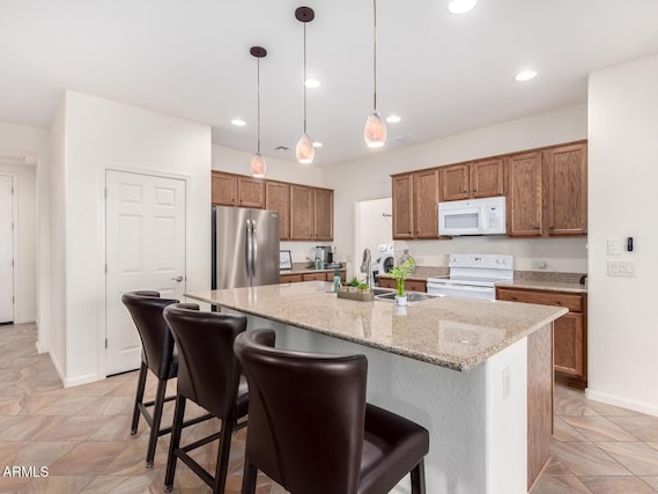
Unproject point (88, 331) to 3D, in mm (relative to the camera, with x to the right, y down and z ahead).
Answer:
(-2342, 823, 3444)

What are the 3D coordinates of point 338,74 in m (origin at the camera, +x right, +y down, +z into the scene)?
(0.08, -1.47, 2.95)

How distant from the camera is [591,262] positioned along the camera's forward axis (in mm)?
2914

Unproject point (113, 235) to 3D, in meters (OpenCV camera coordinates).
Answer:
(-2.19, -0.12, 3.59)

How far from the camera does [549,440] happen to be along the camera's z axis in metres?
2.09

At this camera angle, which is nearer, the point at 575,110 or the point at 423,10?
the point at 423,10

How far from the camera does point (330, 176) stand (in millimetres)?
6368

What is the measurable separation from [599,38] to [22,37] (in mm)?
4039

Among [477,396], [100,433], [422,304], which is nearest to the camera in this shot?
[477,396]

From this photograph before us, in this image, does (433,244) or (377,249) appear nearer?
(433,244)

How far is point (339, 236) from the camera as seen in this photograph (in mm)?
6189

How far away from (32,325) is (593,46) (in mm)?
8030

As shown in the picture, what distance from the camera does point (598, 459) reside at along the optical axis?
2.08 metres

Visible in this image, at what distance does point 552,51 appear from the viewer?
2575 mm

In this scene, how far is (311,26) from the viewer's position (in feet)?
7.54

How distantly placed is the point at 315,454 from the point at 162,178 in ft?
12.0

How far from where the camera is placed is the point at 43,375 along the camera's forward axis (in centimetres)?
362

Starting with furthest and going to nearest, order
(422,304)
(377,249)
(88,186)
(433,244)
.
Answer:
(377,249), (433,244), (88,186), (422,304)

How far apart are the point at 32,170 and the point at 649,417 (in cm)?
847

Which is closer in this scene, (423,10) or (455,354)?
(455,354)

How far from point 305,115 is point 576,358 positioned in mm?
3561

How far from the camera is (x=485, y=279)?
165 inches

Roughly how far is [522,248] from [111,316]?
4.54 metres
